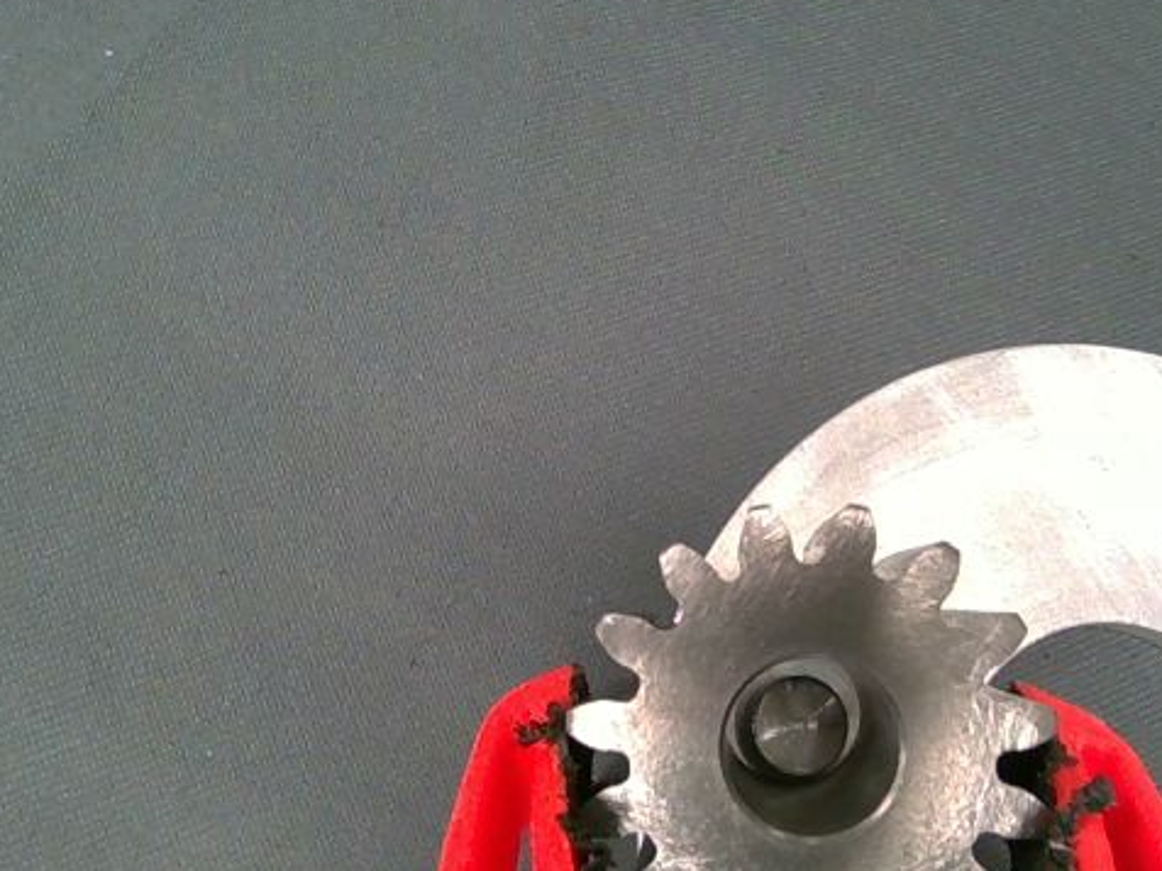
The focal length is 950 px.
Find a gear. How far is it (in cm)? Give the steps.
Pixel: (814, 733)
Edges: (606, 821), (995, 690)
Apparent size = sqrt((995 - 606)**2 + (821 - 690)**2) = 410 px
Real size ~ 3.4 cm
Distance from the camera = focal length * real size / apparent size = 950 * 3.4 / 410 = 7.9 cm
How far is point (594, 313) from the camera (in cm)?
14.0
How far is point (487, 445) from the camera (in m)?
0.13
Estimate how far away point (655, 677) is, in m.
0.08
